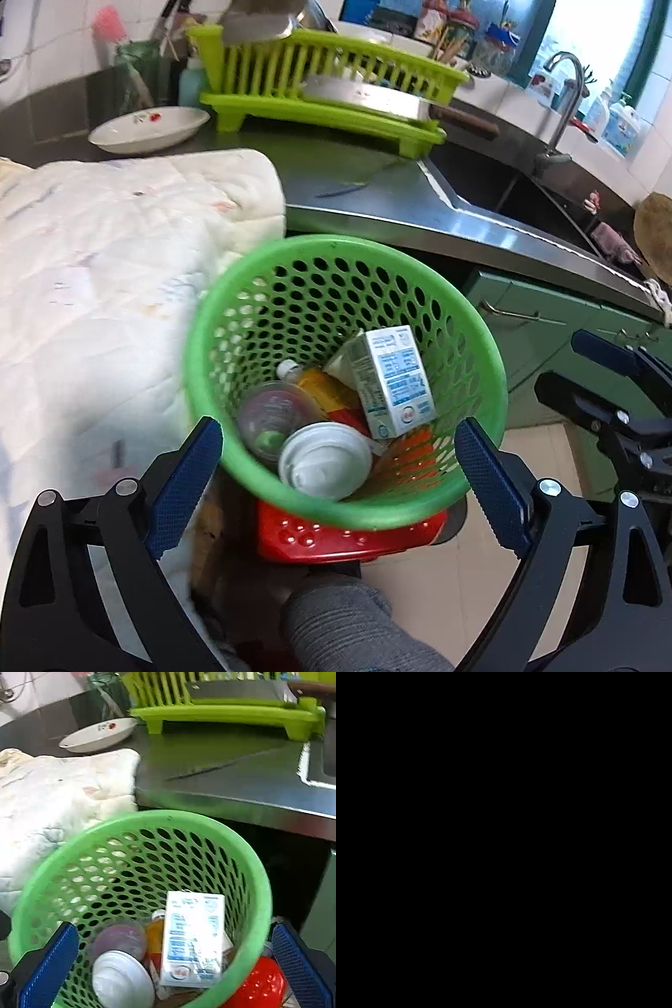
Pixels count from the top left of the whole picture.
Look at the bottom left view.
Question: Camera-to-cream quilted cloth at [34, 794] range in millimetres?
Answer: 377 mm

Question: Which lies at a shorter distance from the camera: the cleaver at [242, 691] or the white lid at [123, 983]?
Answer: the white lid

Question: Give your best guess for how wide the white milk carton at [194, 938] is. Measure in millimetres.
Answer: 65 mm

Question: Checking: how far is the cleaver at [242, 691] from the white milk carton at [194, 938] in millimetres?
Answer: 379 mm

